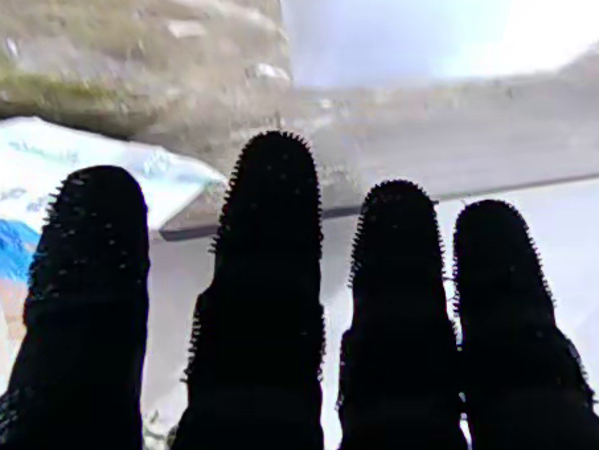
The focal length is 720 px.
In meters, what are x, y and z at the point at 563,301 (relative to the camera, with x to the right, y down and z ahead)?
(0.275, 0.079, 0.735)

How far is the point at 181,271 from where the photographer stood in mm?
702

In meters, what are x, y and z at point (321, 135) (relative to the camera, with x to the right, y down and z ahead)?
(0.010, -0.039, 0.314)

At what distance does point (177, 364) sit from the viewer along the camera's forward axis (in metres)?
0.690

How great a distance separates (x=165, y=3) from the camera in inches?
6.28

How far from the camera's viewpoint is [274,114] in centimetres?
26.8

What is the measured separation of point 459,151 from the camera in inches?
16.87

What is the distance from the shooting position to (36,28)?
6.60 inches

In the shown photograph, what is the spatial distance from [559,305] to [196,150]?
54.4 cm

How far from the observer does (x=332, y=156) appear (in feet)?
1.213

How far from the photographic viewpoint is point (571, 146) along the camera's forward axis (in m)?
0.470

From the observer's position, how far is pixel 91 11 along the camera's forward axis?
16.0 cm

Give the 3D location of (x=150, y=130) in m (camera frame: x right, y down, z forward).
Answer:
(-0.052, -0.035, 0.266)
